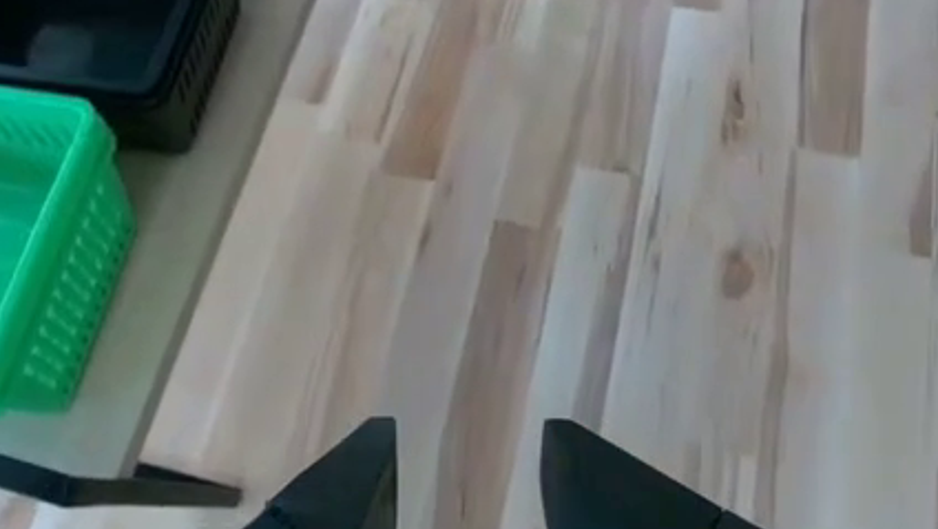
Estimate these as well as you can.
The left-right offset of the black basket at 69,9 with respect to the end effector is 188 millimetres to the left.
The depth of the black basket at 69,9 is 363 millimetres.
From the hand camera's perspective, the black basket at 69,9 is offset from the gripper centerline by 85 millimetres up.
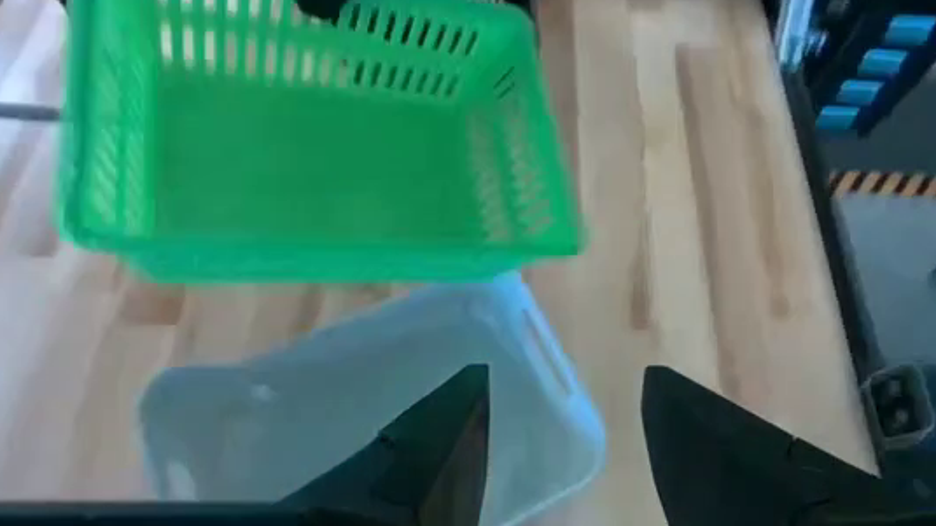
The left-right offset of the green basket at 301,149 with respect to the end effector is 143 millimetres to the left.
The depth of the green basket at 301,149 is 333 millimetres.
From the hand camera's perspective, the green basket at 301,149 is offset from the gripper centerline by 23 millimetres up.
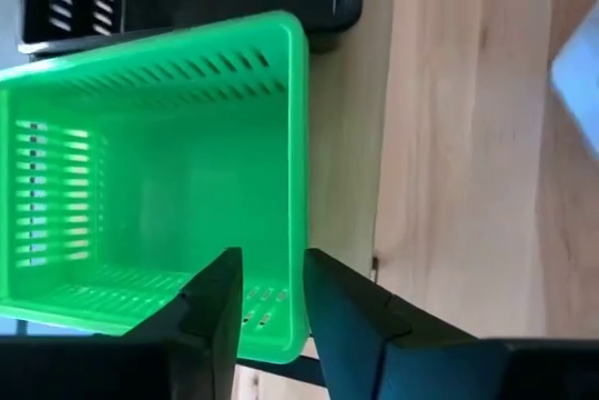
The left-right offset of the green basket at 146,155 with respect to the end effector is 72 millimetres to the left.
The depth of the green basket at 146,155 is 222 millimetres.
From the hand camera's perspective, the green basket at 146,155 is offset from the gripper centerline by 8 millimetres up.
